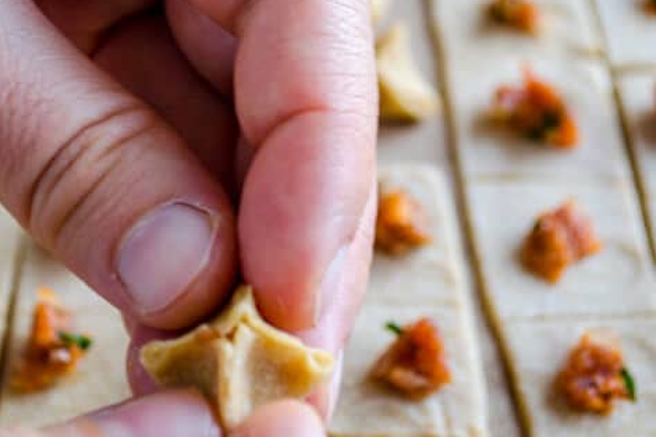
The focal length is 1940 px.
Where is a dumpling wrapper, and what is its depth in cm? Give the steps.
Position in the image: (238, 361)
Opposite edges: (139, 356), (333, 366)
Span in the image = sqrt((333 - 139)^2 + (366 - 356)^2) = 194 px
Actual span ≈ 2.6 cm
Depth = focal length * actual span / span in the image = 1940 * 2.6 / 194 = 26.0 cm
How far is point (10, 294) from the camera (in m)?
0.331
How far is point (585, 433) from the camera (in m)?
0.309
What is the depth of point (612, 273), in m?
0.330
